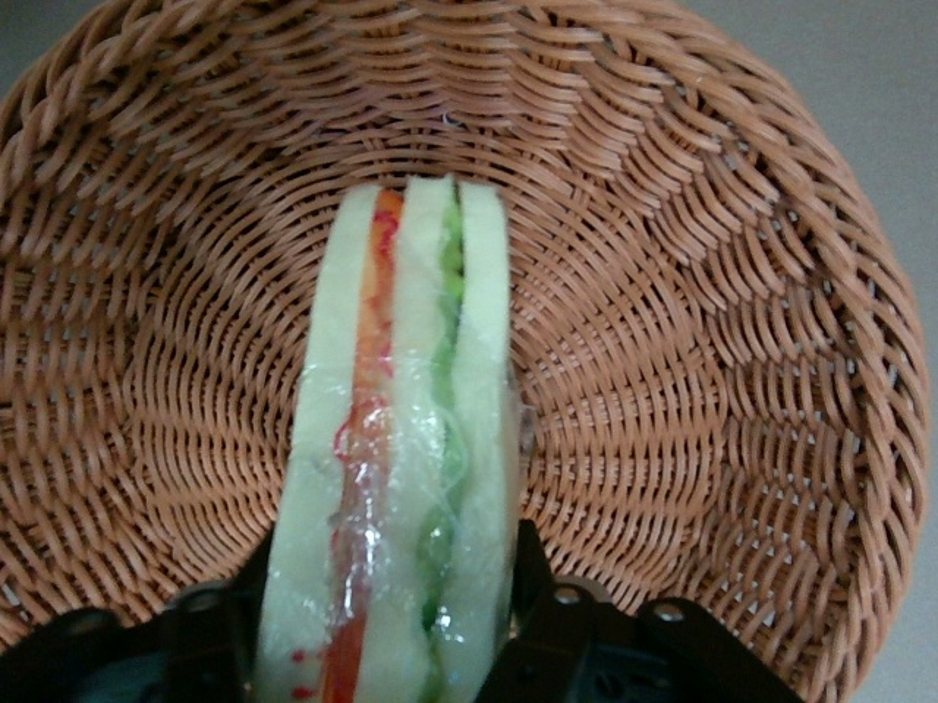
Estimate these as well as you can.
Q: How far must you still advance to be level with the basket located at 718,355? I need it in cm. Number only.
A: 2.9
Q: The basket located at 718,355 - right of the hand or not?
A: yes
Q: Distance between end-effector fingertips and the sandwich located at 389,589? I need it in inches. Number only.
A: 2.4
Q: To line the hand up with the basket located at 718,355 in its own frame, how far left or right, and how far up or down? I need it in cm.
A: 9.2 to the right / 4.9 up
